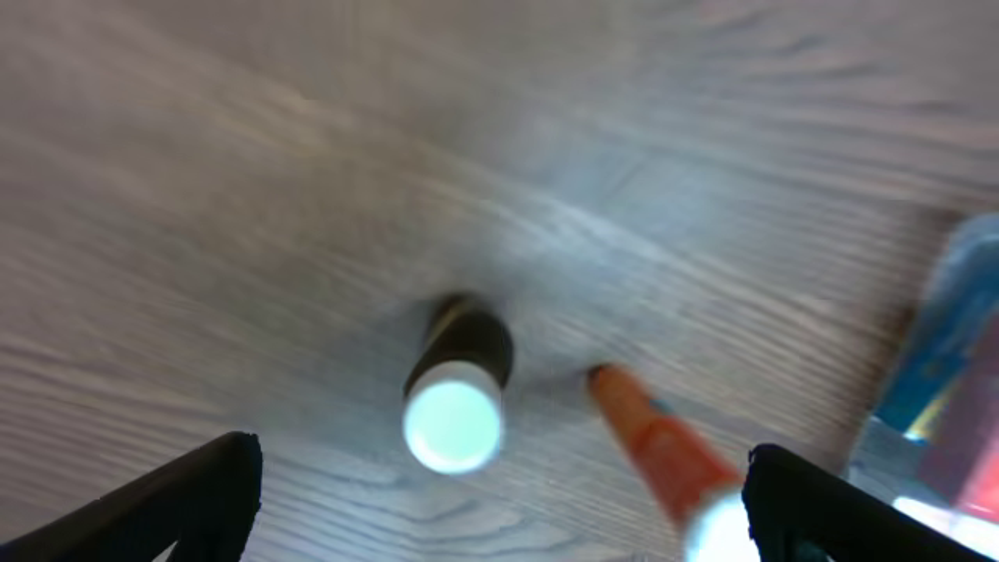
gap between jaw tips and the white cap at pixel <453, 416> in centimeters? Reply in plain English. -> The gap from the gripper tips to the white cap at pixel <453, 416> is around 5.1 centimetres.
